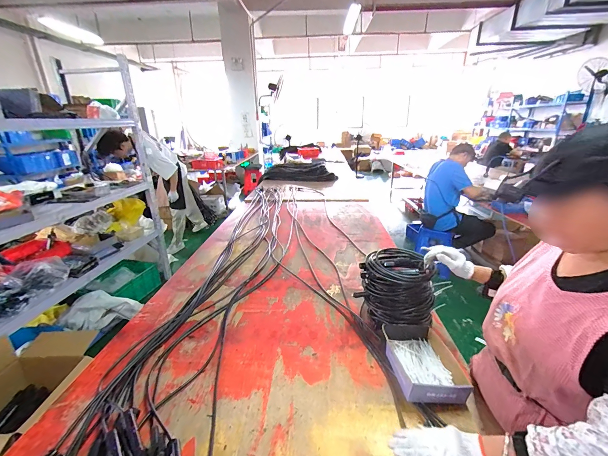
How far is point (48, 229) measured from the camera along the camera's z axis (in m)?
1.91

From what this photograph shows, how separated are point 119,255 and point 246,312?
1391mm

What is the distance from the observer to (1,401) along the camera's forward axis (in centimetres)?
133.0

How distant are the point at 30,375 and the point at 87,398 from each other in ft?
3.22

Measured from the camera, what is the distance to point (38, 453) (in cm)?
68.0

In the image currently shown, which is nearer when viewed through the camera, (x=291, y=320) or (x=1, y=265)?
(x=291, y=320)

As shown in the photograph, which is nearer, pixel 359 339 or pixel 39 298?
pixel 359 339

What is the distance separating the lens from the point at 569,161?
1.639 feet

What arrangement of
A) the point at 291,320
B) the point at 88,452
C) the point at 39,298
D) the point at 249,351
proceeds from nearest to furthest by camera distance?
the point at 88,452 → the point at 249,351 → the point at 291,320 → the point at 39,298

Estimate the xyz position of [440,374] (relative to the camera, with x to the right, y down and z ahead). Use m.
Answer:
(0.407, 0.437, 0.856)

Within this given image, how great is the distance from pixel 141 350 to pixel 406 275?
93.8cm

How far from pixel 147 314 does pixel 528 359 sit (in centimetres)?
123.7

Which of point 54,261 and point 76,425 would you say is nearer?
point 76,425

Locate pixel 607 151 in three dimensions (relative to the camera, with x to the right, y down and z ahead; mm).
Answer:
(502, -127, 475)

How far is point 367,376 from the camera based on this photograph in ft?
2.86

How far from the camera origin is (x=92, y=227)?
210.0cm

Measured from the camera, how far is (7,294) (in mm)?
1476

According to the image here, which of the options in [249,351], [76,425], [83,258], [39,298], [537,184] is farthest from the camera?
[83,258]

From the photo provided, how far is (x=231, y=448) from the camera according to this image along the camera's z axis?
0.69m

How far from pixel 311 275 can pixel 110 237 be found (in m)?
1.63

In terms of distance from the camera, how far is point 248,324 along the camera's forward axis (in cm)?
110.3

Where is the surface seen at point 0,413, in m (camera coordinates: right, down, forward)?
(-1.394, 0.850, 1.319)

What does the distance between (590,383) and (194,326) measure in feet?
3.59
